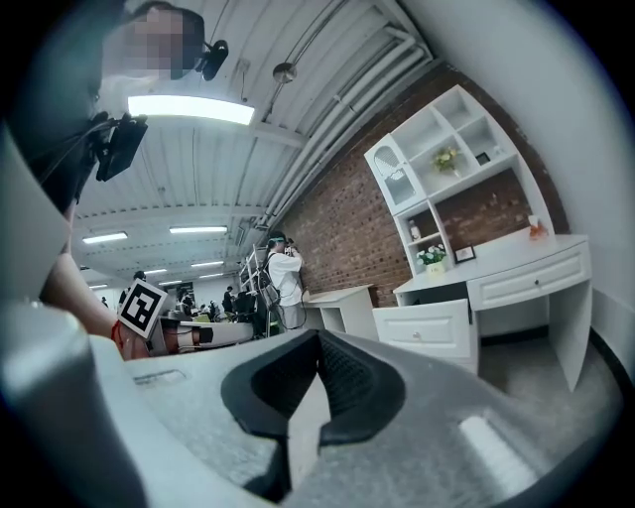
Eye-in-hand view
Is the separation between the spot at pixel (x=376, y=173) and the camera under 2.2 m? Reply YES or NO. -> YES.
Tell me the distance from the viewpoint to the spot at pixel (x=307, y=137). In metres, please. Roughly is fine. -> 1.9 m.
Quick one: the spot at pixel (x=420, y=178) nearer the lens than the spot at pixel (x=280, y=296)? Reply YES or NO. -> YES.
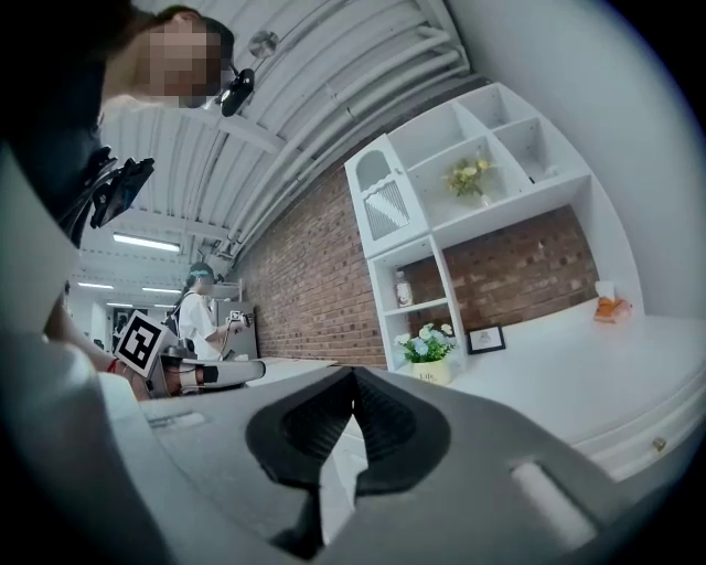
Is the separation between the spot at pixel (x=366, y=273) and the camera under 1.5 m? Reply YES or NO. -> YES.
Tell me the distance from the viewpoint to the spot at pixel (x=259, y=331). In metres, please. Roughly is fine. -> 2.1 m.
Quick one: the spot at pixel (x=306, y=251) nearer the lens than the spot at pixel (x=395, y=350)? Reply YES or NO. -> NO.
